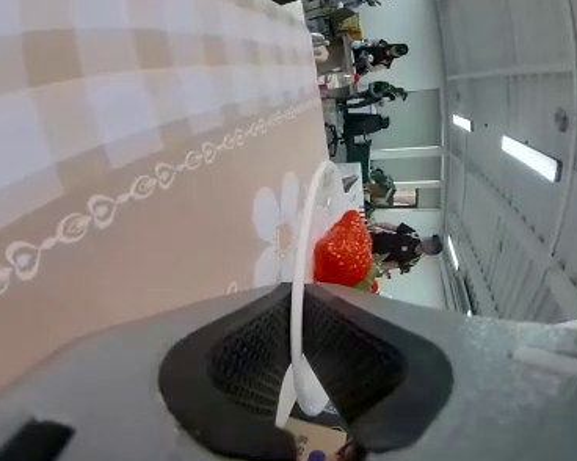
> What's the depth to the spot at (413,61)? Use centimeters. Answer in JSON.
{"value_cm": 393.5}
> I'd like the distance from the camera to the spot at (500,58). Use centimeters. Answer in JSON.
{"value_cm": 198.5}
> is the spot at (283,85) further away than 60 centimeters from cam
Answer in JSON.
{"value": false}
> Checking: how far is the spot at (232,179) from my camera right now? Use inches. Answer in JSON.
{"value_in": 9.1}
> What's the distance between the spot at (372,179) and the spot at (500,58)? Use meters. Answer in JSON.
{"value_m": 4.002}
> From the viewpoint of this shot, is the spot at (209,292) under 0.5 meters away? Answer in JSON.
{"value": true}
